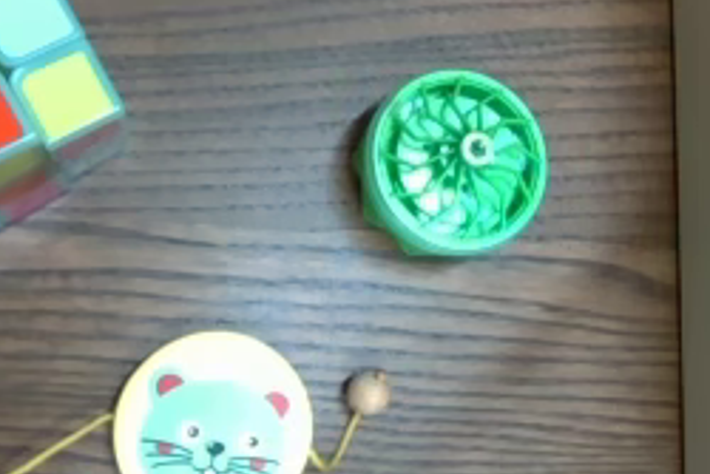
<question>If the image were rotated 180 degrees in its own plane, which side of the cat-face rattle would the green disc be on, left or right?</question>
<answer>left</answer>
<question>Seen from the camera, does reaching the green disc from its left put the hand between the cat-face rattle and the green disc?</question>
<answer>yes</answer>
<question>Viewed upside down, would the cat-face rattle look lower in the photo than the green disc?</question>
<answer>no</answer>
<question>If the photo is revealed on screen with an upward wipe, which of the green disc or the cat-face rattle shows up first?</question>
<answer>the cat-face rattle</answer>
